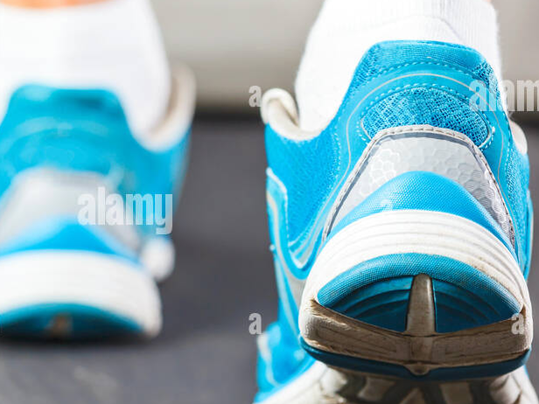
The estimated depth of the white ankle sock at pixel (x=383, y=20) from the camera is 59.3cm.
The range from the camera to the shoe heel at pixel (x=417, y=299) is 54.4cm.
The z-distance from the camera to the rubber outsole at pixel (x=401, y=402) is 59.6cm.
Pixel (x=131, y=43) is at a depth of 79.7cm.
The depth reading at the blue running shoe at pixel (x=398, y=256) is 54.0cm.
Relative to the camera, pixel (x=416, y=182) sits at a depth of 55.5cm.
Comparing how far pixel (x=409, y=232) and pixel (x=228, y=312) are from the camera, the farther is pixel (x=228, y=312).
